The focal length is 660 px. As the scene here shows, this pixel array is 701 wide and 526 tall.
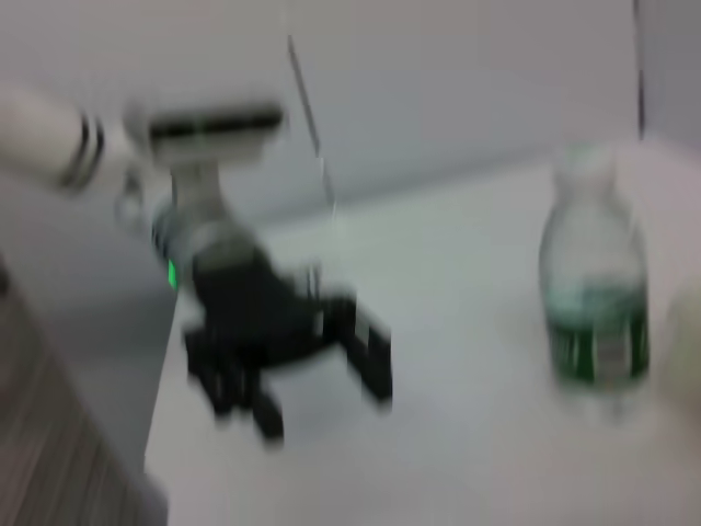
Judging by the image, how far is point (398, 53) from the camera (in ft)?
2.543

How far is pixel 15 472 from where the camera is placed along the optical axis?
1.697 m

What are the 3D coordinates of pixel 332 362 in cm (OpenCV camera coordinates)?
(-2.2, 8.4, 57.0)

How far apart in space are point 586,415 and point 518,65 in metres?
0.494

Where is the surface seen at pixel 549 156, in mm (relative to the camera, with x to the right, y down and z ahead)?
(249, -142, 868)

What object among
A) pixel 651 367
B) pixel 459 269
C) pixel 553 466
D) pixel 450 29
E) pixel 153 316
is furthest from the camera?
pixel 153 316

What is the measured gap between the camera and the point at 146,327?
88.3 cm

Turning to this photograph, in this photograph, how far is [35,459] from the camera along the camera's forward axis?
5.687 feet

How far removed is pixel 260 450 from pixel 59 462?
57.53 inches

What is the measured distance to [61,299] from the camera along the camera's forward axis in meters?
0.852

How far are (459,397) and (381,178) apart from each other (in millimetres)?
409

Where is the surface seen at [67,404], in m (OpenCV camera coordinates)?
(-0.813, 0.393, 1.876)

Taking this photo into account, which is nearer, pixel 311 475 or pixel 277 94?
pixel 311 475

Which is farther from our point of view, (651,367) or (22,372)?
(22,372)

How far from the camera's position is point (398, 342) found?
1.896ft

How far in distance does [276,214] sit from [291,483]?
451mm

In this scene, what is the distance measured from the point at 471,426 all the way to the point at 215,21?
0.524 m

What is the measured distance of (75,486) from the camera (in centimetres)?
163.8

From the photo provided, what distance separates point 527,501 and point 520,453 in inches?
1.48

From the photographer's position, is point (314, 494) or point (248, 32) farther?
point (248, 32)

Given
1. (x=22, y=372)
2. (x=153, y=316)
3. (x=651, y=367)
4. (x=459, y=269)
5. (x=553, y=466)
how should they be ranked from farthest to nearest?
(x=22, y=372), (x=153, y=316), (x=459, y=269), (x=651, y=367), (x=553, y=466)

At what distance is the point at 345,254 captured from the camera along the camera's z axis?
30.45 inches

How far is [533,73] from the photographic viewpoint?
2.647 feet
